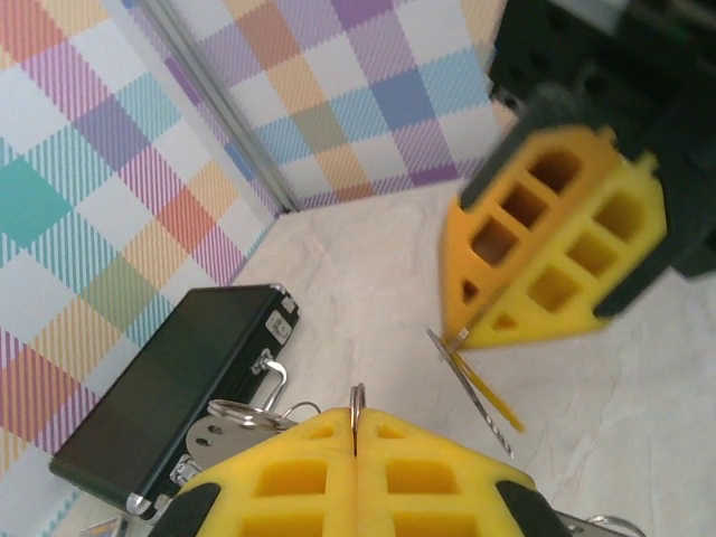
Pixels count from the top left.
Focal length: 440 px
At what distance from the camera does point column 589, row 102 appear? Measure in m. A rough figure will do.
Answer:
0.11
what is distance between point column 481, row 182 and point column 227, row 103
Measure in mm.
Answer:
821
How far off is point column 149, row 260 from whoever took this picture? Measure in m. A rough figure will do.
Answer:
0.71
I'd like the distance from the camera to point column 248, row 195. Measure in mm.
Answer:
901
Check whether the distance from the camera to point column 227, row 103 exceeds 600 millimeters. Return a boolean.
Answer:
True
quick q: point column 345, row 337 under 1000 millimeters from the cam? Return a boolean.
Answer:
True
